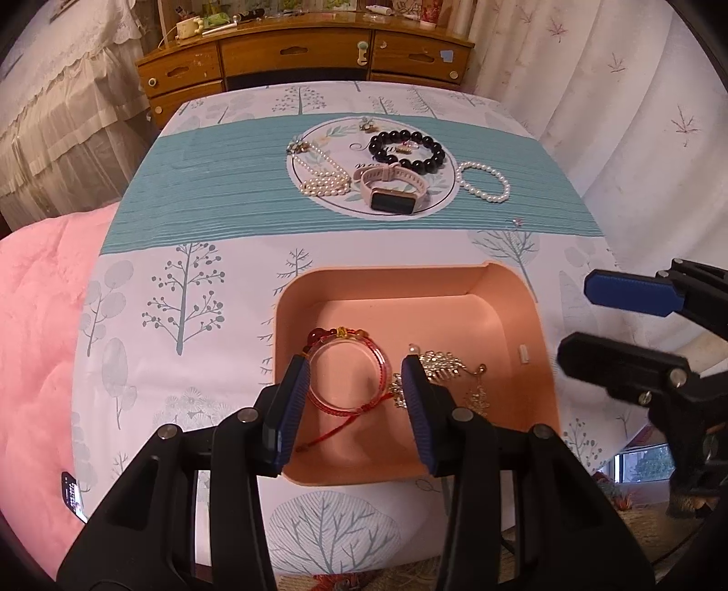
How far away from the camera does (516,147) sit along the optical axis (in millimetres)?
371

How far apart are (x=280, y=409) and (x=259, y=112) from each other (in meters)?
0.434

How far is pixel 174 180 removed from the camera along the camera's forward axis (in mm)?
276

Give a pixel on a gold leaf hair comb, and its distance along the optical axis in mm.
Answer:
[439,364], 197 mm

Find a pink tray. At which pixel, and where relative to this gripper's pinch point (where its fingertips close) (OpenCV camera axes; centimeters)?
(401,282), offset (3.2, -3.7, 6.9)

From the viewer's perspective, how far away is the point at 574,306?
0.234 metres

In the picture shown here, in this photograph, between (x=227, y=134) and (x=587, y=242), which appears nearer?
(x=587, y=242)

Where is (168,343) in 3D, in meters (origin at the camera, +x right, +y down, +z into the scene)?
(-0.155, 0.047, 0.188)

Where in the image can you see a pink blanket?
(37, 318)

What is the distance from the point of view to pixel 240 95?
1.286 feet

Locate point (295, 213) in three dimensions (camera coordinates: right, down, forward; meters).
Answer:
(-0.059, -0.069, 0.258)

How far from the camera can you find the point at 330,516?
0.142m

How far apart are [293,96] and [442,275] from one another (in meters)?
0.408

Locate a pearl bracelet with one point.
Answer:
(482,182)

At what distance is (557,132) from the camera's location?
17.56 inches

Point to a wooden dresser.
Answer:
(300, 50)

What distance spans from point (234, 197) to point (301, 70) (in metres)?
0.784

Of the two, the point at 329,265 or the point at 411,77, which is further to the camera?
the point at 411,77

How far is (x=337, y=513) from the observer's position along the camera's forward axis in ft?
0.470

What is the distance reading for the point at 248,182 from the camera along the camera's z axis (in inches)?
10.88

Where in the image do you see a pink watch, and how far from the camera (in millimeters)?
(391, 193), 247 millimeters

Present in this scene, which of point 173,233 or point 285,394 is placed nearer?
point 285,394

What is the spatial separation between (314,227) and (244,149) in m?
0.167
